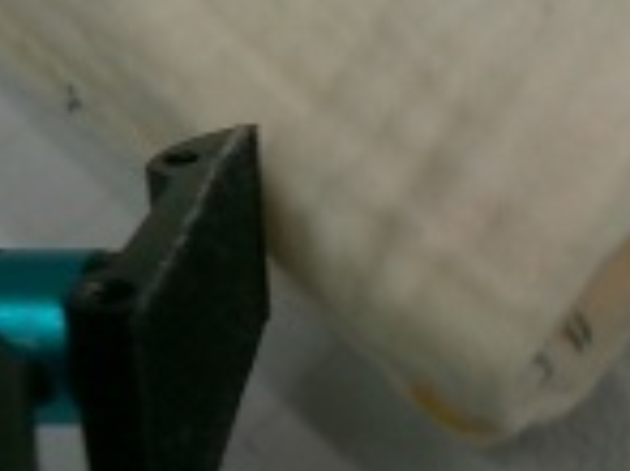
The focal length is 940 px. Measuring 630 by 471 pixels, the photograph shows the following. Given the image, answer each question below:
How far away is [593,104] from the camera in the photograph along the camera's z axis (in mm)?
98

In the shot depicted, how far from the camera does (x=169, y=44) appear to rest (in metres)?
0.119

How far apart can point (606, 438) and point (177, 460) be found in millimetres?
59

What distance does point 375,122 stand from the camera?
102 mm

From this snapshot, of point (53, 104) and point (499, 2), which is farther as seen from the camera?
point (53, 104)

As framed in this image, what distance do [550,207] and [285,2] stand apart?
47 millimetres

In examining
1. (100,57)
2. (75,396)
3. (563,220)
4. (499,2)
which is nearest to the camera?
(75,396)

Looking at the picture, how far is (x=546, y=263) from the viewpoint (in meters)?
0.090

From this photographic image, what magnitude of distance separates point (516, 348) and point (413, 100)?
0.096ft

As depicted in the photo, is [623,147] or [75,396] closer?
[75,396]

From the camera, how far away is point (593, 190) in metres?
0.092

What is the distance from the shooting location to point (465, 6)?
4.43 inches

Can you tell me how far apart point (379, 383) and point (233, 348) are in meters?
0.034

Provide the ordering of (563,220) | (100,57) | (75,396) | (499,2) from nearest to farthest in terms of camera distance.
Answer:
(75,396), (563,220), (499,2), (100,57)

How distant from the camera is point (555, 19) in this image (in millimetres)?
109

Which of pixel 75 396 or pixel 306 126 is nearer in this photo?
pixel 75 396

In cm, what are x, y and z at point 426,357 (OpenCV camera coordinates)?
(1.3, 1.4, 10.5)

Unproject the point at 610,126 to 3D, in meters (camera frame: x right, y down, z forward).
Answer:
(0.032, -0.012, 0.096)

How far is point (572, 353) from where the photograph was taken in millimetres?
105

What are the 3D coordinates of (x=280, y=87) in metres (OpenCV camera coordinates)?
(-0.004, -0.017, 0.110)

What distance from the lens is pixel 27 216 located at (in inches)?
5.32

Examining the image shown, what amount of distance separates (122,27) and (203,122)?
3.1cm
